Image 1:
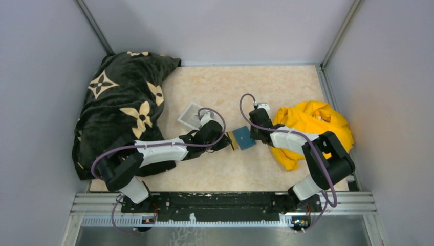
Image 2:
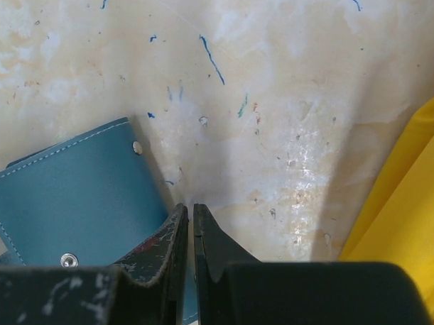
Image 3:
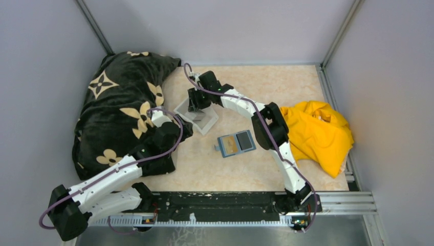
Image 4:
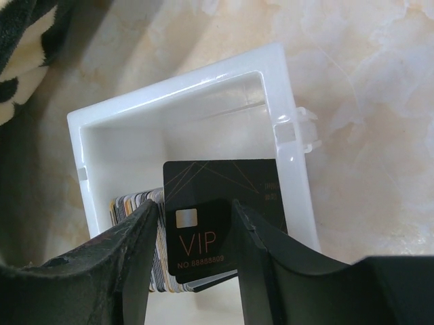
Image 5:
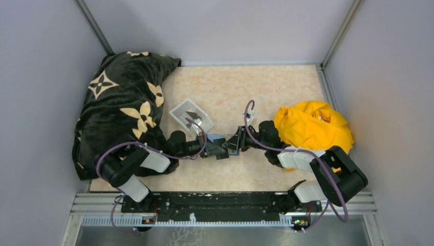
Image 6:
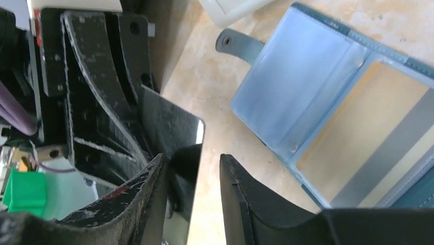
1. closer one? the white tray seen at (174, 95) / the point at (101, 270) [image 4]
The point at (101, 270) is nearer.
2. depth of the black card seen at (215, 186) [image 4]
Roughly 148 mm.
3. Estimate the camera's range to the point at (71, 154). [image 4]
Looks like 269 mm.
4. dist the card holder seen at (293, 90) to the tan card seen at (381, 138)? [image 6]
My estimate is 68 mm.
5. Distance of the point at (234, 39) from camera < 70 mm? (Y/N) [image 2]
N
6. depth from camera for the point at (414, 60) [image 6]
About 167 mm.
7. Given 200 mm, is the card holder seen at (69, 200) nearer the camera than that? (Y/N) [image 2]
Y
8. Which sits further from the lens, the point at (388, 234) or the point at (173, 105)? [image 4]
That's the point at (388, 234).
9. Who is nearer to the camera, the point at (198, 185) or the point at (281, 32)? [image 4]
The point at (198, 185) is in front.
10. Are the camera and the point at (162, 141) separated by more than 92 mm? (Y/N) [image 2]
Y
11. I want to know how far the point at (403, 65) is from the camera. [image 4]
160 mm, roughly.
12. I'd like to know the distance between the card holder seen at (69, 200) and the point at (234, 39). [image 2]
105 mm or so.
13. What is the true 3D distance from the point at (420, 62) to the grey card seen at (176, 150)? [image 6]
About 143 mm.
